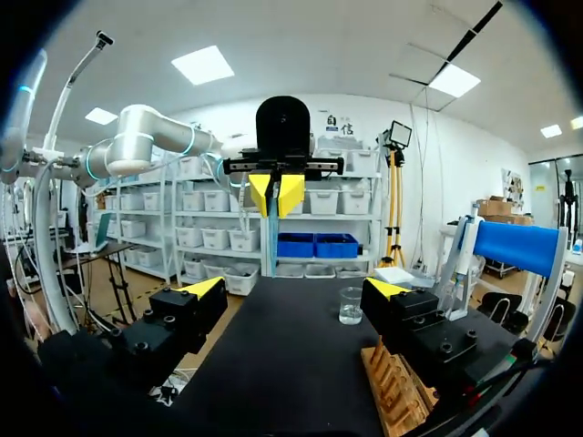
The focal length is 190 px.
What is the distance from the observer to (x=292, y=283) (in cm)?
68.3

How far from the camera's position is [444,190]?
88.38 inches

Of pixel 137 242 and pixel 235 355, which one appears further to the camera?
pixel 137 242

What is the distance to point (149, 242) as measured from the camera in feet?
6.703

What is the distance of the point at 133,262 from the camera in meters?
2.111

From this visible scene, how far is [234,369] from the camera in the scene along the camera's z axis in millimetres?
248

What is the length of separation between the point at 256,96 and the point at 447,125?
3113 mm

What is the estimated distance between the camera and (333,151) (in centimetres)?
180.5

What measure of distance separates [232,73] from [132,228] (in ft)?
8.433

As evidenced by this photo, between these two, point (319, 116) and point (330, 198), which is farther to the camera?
point (319, 116)

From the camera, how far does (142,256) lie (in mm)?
2101

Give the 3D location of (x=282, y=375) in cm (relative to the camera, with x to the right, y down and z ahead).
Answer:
(-2.2, 28.6, 24.6)

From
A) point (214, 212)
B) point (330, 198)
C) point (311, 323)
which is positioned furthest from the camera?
point (214, 212)

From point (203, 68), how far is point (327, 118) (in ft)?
5.641

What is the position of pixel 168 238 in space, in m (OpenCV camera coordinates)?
(-1.816, 0.367, 2.318)

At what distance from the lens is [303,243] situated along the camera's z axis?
5.883 feet

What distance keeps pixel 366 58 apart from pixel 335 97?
0.860 metres

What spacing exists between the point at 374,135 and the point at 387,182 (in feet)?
3.067

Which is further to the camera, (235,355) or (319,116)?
(319,116)

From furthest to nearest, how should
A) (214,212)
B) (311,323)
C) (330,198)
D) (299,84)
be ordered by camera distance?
(299,84) > (214,212) > (330,198) > (311,323)

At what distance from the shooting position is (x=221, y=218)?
7.910 feet

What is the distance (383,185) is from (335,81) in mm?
1469

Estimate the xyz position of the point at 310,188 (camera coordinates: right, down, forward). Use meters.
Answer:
(0.174, -0.280, 2.266)
